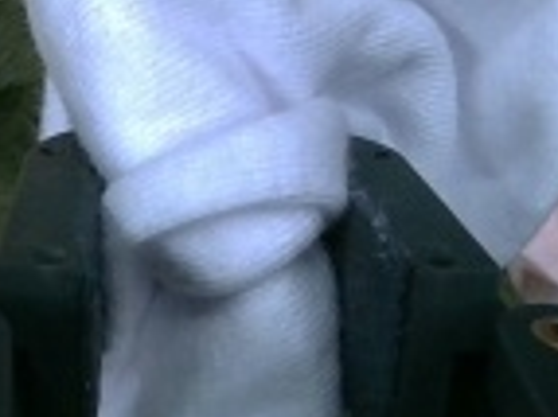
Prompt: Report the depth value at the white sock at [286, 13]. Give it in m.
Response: Around 0.094 metres.

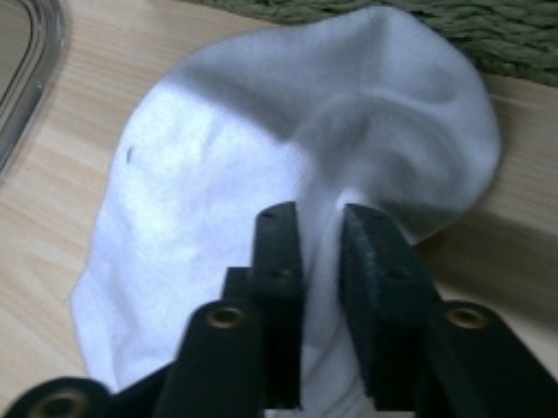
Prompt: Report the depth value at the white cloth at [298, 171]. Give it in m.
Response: Around 0.101 metres.

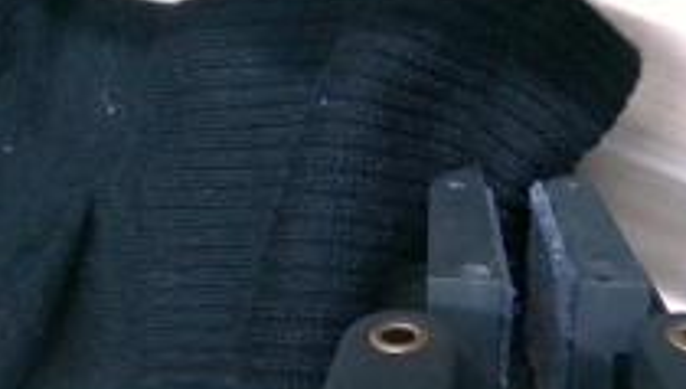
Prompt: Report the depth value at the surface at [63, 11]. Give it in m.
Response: Around 0.152 metres.

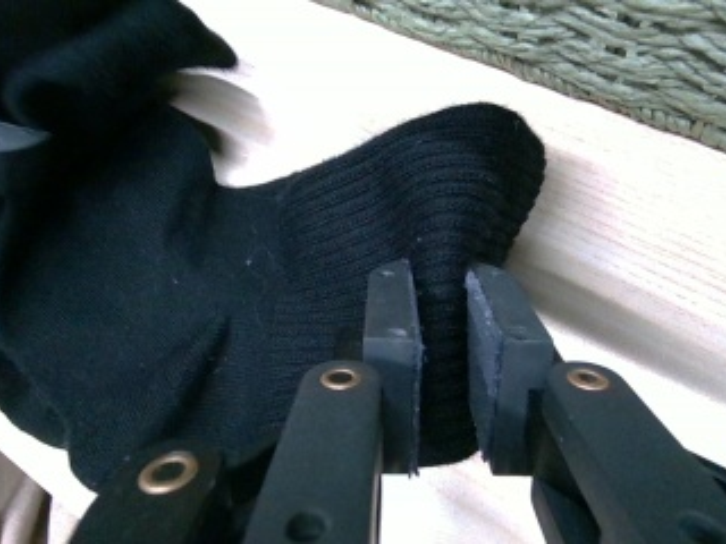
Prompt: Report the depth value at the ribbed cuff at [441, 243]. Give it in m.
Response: Around 0.094 metres.

